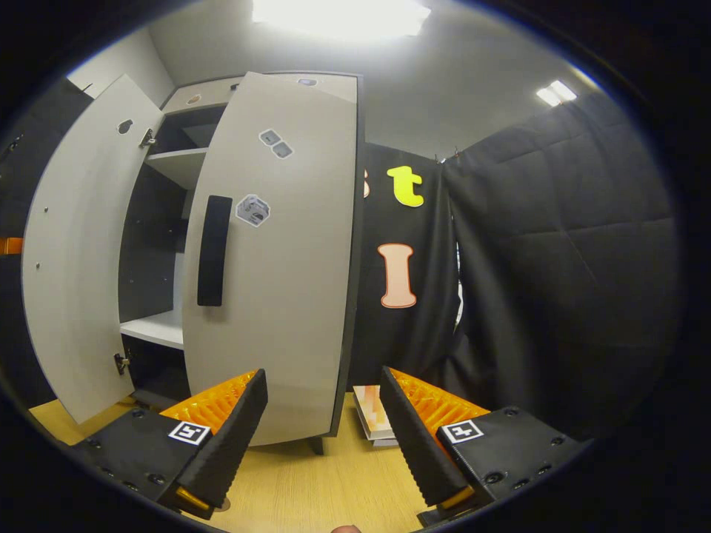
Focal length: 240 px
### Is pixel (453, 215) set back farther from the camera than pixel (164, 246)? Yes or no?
yes

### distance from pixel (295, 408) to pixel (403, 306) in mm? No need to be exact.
706

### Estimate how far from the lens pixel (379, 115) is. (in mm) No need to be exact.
1180

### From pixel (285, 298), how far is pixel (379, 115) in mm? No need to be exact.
1441

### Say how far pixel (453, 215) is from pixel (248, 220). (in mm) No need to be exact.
1049

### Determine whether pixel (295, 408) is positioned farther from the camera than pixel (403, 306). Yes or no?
no

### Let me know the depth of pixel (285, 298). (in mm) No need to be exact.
310

